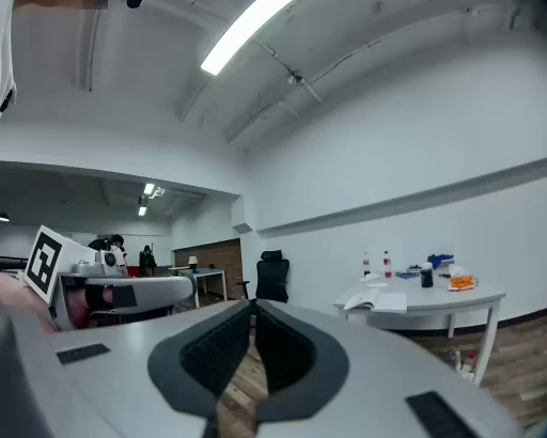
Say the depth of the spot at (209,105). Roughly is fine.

2.15 m

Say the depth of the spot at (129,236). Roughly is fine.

4.58 m

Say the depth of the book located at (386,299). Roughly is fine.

0.86 m

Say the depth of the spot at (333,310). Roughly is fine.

1.95 m

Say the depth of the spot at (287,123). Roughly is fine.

2.51 m

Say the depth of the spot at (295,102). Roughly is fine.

2.17 m

